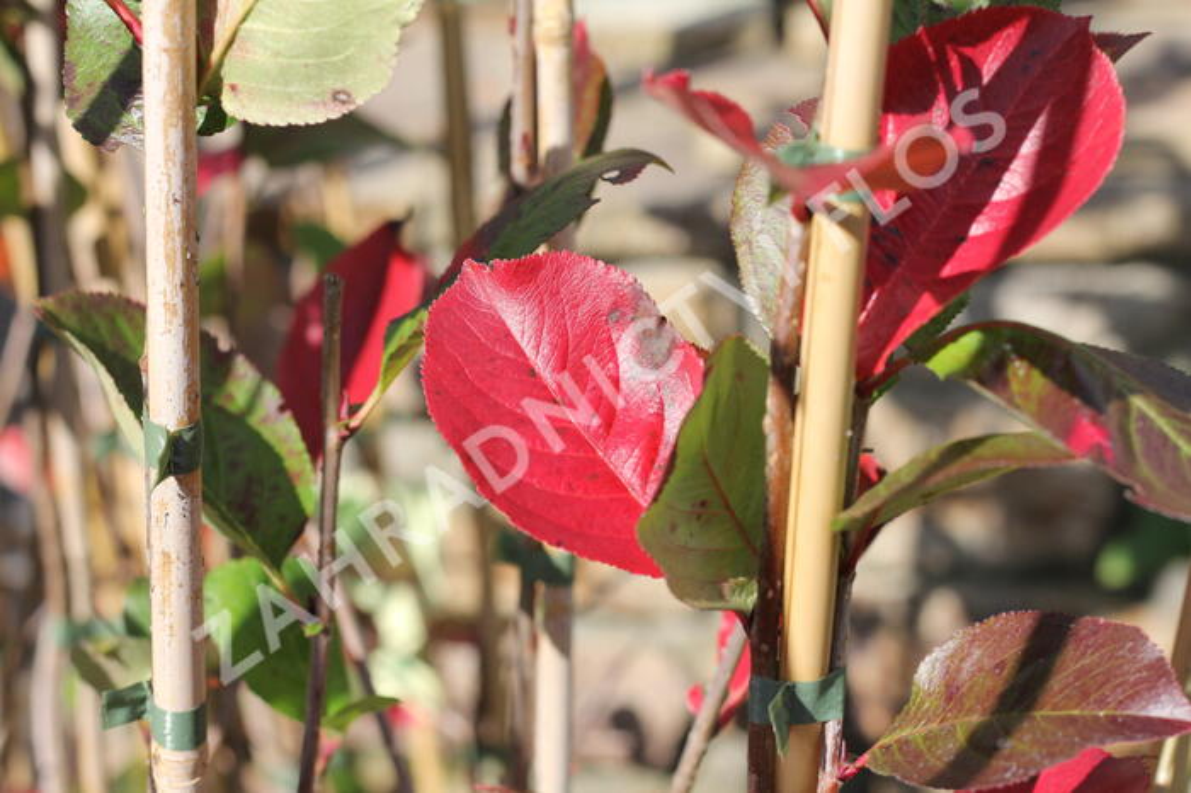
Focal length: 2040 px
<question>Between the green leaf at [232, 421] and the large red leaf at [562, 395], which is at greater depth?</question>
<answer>the green leaf</answer>
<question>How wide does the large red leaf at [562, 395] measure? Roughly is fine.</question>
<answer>around 4 cm</answer>
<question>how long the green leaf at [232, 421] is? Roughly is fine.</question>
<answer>around 7 cm</answer>
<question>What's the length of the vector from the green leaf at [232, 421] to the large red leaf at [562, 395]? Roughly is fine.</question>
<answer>around 9 cm</answer>
